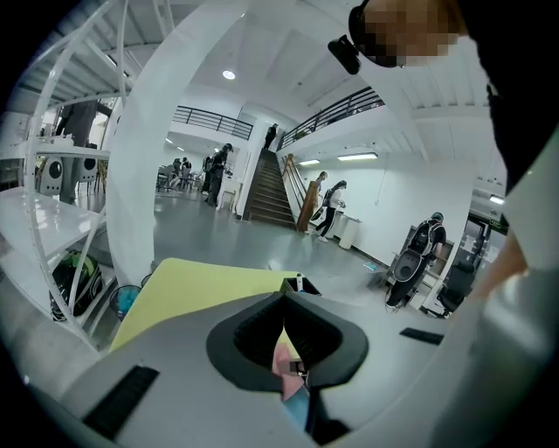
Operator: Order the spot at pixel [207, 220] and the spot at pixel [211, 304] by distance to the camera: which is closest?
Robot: the spot at pixel [211, 304]
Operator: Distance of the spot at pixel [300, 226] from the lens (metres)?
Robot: approx. 3.07 metres
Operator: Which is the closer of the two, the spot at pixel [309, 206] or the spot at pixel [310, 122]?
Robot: the spot at pixel [309, 206]
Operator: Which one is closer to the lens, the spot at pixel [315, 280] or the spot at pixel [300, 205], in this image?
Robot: the spot at pixel [315, 280]
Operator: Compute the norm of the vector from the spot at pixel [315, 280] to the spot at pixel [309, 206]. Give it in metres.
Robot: approx. 2.01 metres
